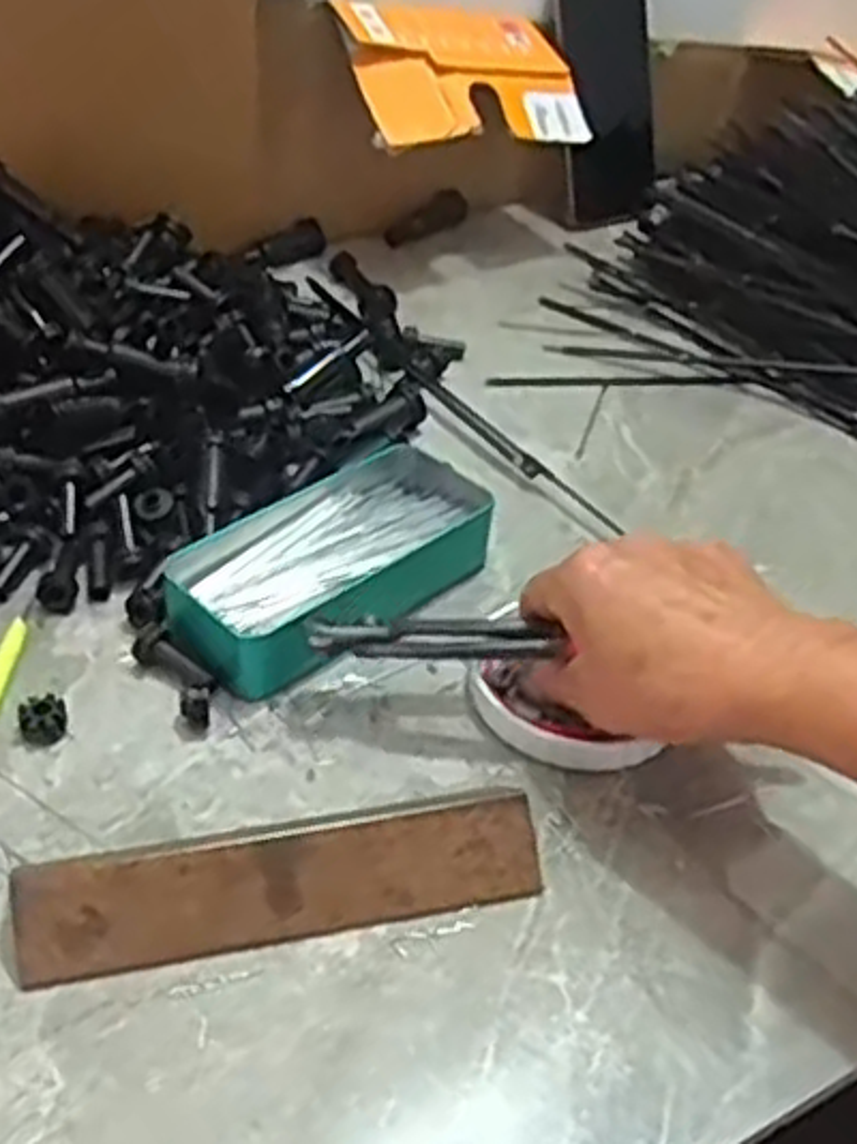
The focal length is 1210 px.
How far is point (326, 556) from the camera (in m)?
0.53
